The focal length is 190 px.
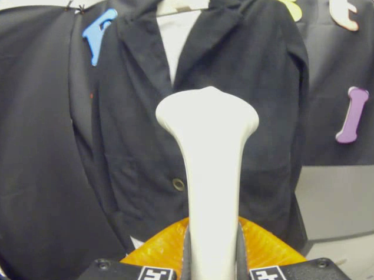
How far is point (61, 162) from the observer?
84.3 cm

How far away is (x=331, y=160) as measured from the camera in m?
0.688

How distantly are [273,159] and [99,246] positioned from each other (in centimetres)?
135.7

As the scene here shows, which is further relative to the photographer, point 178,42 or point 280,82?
point 178,42

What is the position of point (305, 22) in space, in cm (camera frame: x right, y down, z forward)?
(48.0, -59.8, 53.6)

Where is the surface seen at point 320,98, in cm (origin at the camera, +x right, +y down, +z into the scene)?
(53.4, -20.2, 61.8)

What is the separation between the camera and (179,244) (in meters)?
0.099

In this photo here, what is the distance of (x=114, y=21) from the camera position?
1.061 ft

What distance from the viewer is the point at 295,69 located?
0.252 meters

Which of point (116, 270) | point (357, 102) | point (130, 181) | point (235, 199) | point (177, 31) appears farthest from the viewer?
point (357, 102)

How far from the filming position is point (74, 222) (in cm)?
90.3

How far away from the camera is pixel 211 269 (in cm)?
8.7

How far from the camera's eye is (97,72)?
34.7 centimetres

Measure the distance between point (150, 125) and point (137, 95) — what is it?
0.066 metres

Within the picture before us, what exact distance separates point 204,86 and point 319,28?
28.95 inches

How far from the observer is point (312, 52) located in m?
0.570

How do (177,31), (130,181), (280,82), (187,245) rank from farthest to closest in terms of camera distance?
(130,181), (177,31), (280,82), (187,245)

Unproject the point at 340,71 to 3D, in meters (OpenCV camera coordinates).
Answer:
(0.628, -0.350, 0.551)

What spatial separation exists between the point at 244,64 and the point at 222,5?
5.94 inches

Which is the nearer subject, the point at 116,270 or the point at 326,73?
the point at 116,270

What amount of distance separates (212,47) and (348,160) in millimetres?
877

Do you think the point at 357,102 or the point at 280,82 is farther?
the point at 357,102

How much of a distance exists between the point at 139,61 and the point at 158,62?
0.035 m
